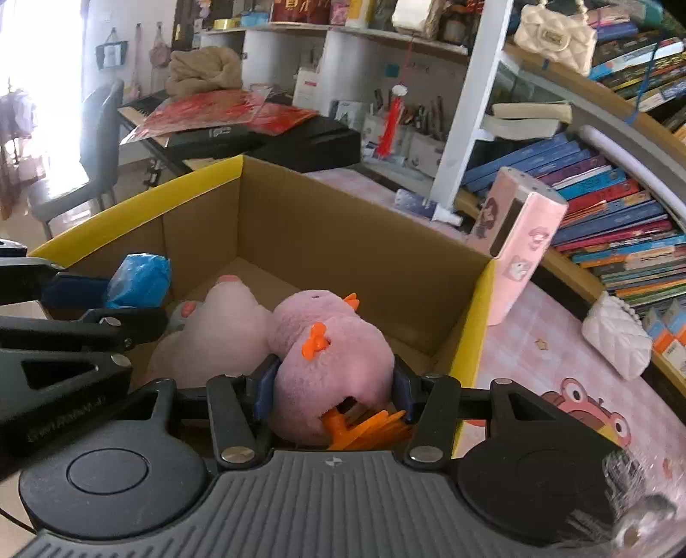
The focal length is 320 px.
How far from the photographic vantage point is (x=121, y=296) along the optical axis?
0.133 m

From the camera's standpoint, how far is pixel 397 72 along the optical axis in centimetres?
75.7

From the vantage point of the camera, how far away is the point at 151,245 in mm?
223

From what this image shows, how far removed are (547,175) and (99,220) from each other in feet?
1.991

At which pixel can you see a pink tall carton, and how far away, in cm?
(514,253), 27.7 cm

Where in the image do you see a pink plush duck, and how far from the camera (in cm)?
(330, 356), 11.1 cm

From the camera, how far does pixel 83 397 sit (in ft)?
0.205

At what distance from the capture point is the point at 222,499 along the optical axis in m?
0.043

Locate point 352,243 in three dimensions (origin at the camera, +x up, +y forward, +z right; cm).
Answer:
(3.5, 26.6, 1.6)

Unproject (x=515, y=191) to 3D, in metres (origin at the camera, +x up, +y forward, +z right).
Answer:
(0.086, 0.250, 0.168)

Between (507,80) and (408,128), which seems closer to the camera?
(507,80)

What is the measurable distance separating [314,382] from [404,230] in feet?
0.533

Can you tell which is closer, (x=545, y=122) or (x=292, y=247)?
(x=292, y=247)

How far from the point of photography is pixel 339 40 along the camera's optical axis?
0.621 meters

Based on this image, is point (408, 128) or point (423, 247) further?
point (408, 128)

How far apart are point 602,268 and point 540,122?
0.897 ft

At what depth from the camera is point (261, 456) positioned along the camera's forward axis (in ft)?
0.186

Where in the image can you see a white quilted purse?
[618, 338]

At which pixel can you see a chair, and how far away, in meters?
(86,142), 0.995 meters

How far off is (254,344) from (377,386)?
0.248ft

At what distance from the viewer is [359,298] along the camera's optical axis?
292mm
